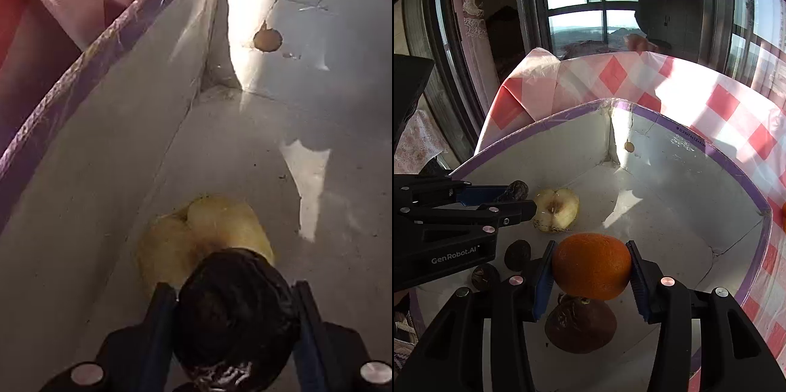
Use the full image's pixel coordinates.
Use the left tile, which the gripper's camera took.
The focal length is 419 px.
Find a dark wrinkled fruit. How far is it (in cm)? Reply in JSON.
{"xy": [236, 331], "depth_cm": 10.2}
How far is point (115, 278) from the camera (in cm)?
20.8
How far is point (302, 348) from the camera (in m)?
0.10
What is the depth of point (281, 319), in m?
0.10
